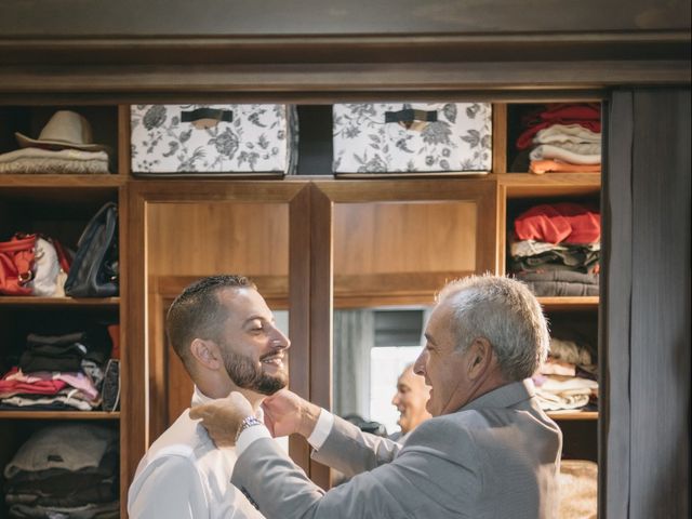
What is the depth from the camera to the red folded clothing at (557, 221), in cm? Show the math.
Opposite edges: (514, 221), (601, 225)
Real size across the view ≈ 30.5 cm
Size in the image = √((601 - 514)² + (225 - 221)²) = 87 px
Focal length ≈ 830 px
Depth = focal length · real size / size in the image = 830 · 30.5 / 87 = 291.0 cm
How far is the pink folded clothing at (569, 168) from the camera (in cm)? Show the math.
Opposite edges: (529, 168), (601, 164)
Real size across the view ≈ 24.6 cm
Size in the image = √((601 - 529)² + (168 - 164)²) = 72 px
Depth = focal length · real size / size in the image = 830 · 24.6 / 72 = 283.6 cm
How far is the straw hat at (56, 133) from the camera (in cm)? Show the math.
Opposite edges: (18, 144), (109, 148)
Real size across the view ≈ 32.2 cm
Size in the image = √((109 - 18)² + (148 - 144)²) = 91 px
Depth = focal length · real size / size in the image = 830 · 32.2 / 91 = 293.7 cm
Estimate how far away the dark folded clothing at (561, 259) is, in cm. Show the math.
Opposite edges: (511, 257), (599, 260)
Real size across the view ≈ 31.2 cm
Size in the image = √((599 - 511)² + (260 - 257)²) = 88 px
Depth = focal length · real size / size in the image = 830 · 31.2 / 88 = 294.3 cm
